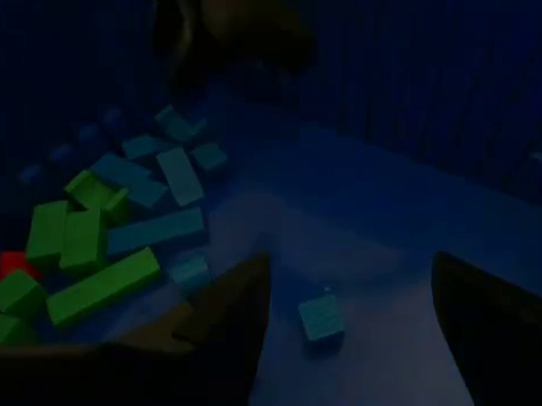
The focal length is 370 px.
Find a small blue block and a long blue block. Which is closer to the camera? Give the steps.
Small blue block: at (322, 320), depth ~ 27.9 cm
Long blue block: at (176, 228), depth ~ 34.9 cm
Comparison: 27.9 < 34.9
Answer: small blue block
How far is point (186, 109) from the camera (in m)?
0.453
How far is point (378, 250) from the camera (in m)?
0.344
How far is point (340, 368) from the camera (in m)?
0.283
